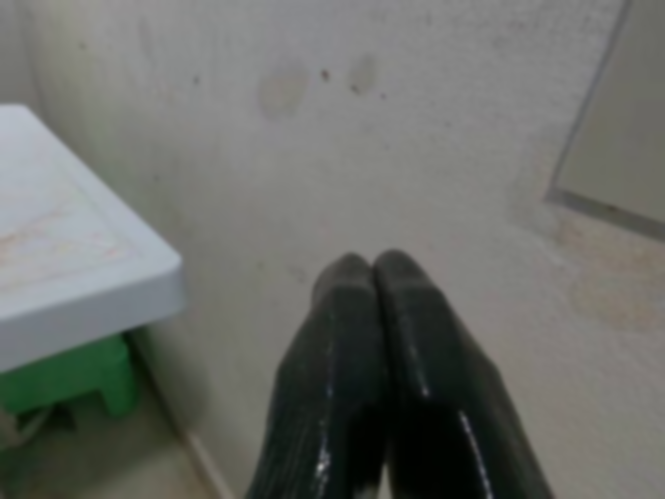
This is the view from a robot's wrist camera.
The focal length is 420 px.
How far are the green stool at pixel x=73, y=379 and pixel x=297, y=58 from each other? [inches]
about 36in

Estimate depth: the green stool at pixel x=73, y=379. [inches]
about 36in

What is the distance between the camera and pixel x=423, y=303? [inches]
about 3in

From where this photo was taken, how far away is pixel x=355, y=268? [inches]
about 3in

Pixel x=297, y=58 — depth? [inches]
about 13in

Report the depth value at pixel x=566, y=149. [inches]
about 8in

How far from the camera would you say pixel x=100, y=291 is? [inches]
about 12in

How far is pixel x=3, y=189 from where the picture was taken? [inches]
about 19in

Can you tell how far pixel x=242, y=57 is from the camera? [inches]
about 16in

